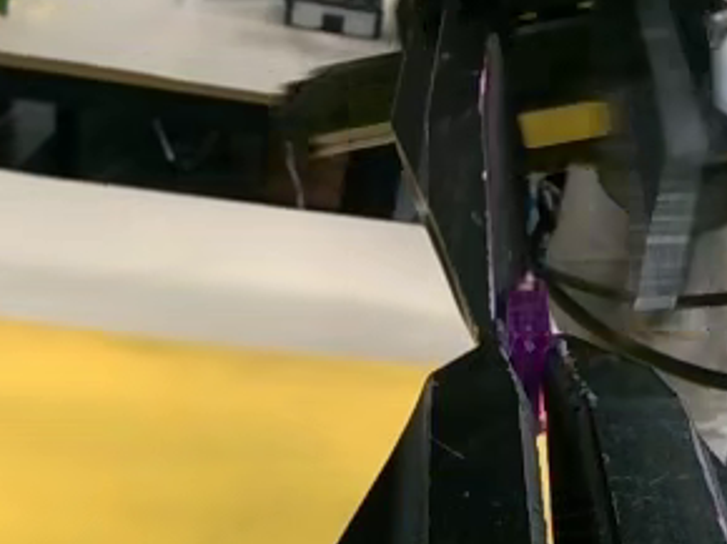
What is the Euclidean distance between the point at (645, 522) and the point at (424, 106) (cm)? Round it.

10

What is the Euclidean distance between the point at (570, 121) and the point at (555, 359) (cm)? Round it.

7

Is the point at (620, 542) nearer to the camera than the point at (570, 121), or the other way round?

point at (620, 542)

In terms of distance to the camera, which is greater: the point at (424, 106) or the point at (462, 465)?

point at (424, 106)

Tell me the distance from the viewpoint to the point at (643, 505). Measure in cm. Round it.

7

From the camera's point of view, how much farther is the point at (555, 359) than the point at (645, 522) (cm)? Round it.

3

